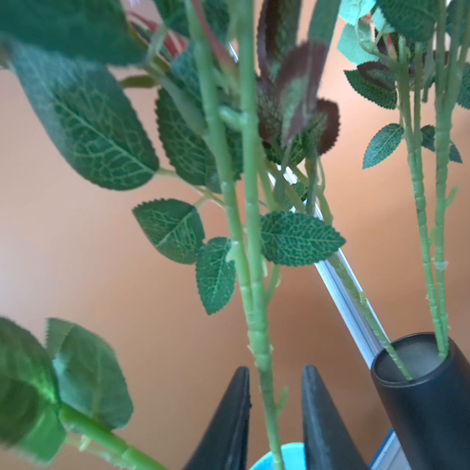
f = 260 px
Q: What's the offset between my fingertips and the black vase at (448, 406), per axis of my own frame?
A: 0.120 m right / 0.097 m down / 0.051 m forward
